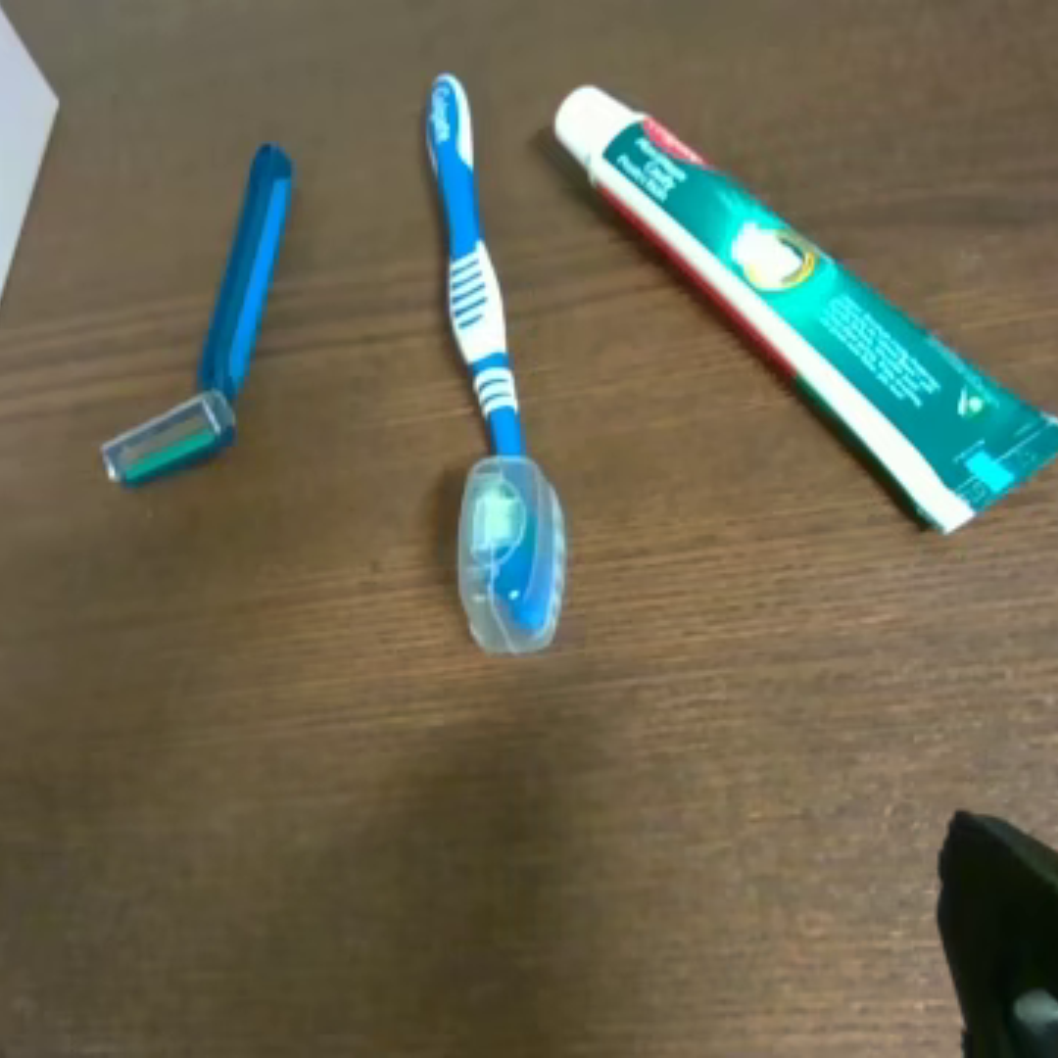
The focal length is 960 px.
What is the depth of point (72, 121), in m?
0.332
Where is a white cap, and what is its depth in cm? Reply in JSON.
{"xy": [592, 119], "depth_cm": 24.3}
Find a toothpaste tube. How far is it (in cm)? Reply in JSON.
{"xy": [956, 439], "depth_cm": 19.1}
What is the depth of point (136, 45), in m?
0.349
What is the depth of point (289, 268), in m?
0.271
